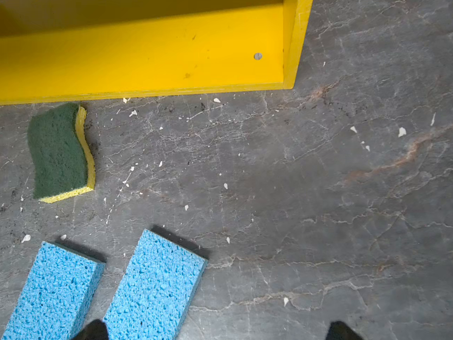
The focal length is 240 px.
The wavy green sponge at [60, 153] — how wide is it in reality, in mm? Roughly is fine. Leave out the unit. 73
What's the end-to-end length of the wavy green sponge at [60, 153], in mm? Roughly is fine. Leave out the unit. 112
